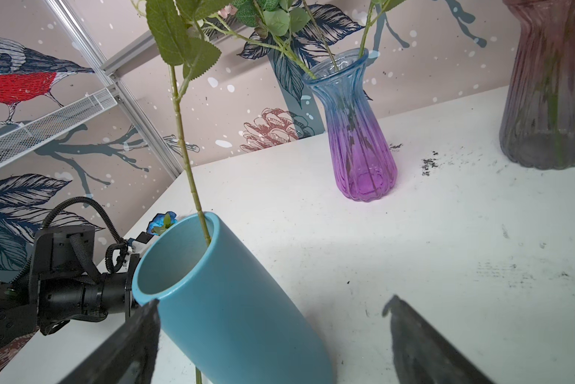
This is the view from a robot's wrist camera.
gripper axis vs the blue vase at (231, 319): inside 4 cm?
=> No.
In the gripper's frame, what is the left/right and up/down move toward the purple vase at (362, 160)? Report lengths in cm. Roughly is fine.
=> 14 cm to the right, 8 cm down.
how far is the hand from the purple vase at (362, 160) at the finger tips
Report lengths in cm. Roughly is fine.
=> 34 cm.
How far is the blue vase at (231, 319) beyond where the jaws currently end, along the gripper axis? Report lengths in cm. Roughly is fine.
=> 5 cm.
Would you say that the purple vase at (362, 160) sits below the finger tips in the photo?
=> No.
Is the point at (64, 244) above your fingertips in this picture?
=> Yes.
